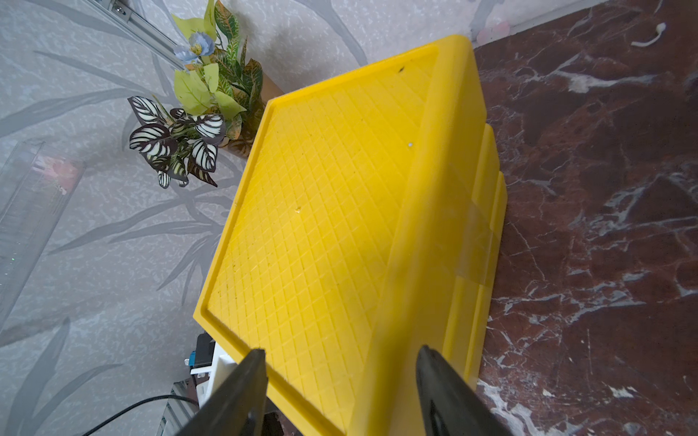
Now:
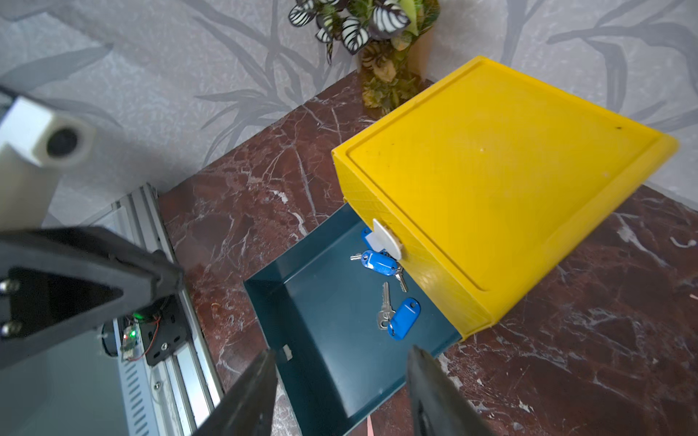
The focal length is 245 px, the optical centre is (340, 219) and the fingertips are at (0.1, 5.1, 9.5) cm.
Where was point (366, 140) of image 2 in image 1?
[215, 277]
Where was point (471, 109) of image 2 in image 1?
[279, 167]
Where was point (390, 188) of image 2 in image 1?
[242, 326]
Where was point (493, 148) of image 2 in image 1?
[306, 199]
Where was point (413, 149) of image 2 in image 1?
[249, 258]
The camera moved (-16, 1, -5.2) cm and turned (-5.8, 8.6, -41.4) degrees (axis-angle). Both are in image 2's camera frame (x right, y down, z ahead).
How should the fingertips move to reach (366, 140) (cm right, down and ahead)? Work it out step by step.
Match in image 1: (215, 277)
Lens distortion: small
Without the rotation = (215, 277) rotated by (5.8, -8.6, 41.4) degrees = (168, 138)
Disparity in x = 168 - 366 = -198 px
Pixels from centre = 168 - 340 = -172 px
Depth = (focal length * move right - pixels from centre * move ahead) / disparity = (245 * (-16) - (-172) * (-5.2)) / (-198) = (-3920 - 894.4) / (-198) = -4814.4 / (-198) = 24.3 cm
Right of the camera ~ 2.5 cm
Down from the camera ~ -7.4 cm
From the fingertips = (right, down, depth) - fingertips = (2.5, -7.4, 24.3) - (0.1, 5.1, 9.5) = (2.4, -12.5, 14.8) cm
If I closed now, would that point be between the fingertips? no
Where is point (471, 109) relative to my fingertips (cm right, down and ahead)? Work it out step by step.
Match in image 1: (279, 167)
Lens distortion: small
Without the rotation = (279, 167) rotated by (5.8, -8.6, 41.4) degrees = (302, 97)
Disparity in x = 302 - 471 = -169 px
Pixels from centre = 302 - 340 = -38 px
Depth = (focal length * move right - pixels from centre * move ahead) / disparity = (245 * (-16) - (-38) * (-5.2)) / (-169) = (-3920 - 197.6) / (-169) = -4117.6 / (-169) = 24.4 cm
Right of the camera ~ 13.1 cm
Down from the camera ~ -10.3 cm
From the fingertips = (right, down, depth) - fingertips = (13.1, -10.3, 24.4) - (0.1, 5.1, 9.5) = (13.0, -15.4, 14.9) cm
If I closed now, would that point be between the fingertips? no
